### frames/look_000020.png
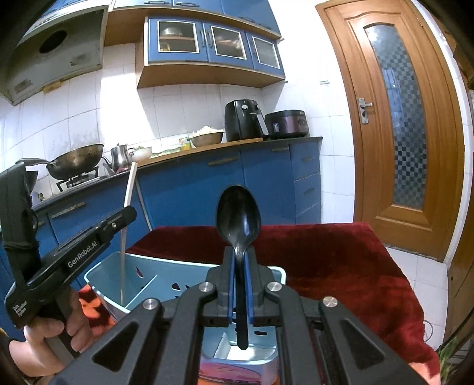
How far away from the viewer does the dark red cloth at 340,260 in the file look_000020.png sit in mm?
243
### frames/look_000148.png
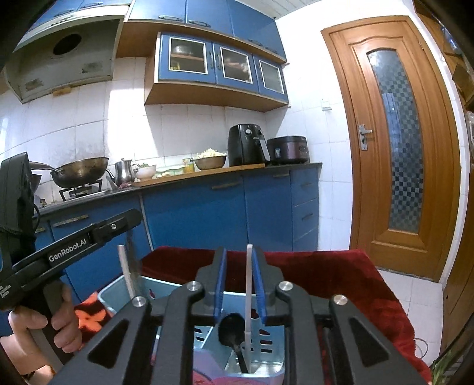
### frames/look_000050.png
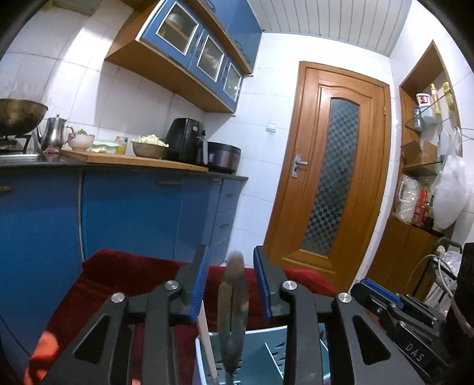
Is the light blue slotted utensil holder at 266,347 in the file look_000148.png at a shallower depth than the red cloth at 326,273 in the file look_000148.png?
yes
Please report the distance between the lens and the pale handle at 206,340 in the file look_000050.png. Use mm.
104
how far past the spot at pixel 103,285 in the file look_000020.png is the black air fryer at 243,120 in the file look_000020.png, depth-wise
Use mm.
863
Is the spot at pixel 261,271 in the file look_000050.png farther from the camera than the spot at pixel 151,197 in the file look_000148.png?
no
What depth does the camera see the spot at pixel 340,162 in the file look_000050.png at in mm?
1205
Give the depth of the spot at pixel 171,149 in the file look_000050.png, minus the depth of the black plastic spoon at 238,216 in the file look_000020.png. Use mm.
875
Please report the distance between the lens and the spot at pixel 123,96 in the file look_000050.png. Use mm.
775
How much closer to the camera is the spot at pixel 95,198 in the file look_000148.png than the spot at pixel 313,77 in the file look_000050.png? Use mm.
723
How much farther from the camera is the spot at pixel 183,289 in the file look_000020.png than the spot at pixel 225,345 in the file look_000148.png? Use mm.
28
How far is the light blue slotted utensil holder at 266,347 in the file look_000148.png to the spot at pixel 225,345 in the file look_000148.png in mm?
51
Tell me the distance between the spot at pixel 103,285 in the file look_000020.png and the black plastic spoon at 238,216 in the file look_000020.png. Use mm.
172
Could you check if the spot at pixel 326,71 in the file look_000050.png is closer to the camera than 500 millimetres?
no
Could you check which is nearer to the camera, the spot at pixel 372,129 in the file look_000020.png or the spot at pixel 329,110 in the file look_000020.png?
spot at pixel 372,129 in the file look_000020.png
